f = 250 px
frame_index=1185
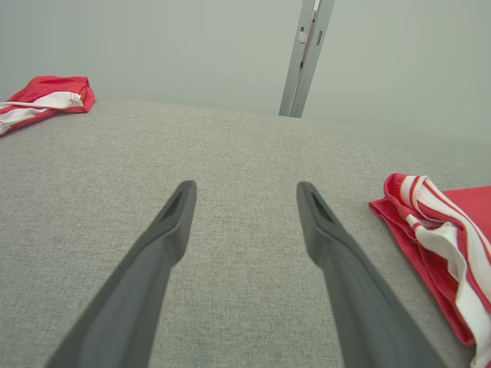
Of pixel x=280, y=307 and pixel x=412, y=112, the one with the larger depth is pixel x=412, y=112.
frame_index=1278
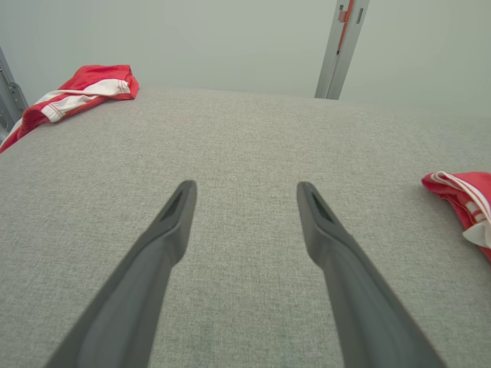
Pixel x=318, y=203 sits 9.2 cm from the camera.
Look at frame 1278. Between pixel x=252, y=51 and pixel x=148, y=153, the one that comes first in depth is pixel x=148, y=153.
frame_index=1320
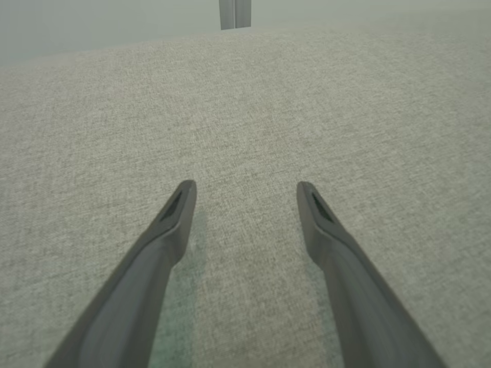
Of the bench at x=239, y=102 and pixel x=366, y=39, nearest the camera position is the bench at x=239, y=102.
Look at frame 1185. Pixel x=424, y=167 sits 37.4 cm from the camera.
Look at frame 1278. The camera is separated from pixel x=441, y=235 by 22.0 cm.
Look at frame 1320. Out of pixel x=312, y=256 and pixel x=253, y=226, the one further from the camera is pixel x=253, y=226.
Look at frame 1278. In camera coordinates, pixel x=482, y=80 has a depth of 70.8 cm.
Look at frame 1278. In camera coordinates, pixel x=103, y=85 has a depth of 38.5 cm.
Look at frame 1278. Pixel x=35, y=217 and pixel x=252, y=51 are 65.3 cm apart.
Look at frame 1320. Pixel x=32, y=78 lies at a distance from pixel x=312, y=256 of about 27.9 cm.
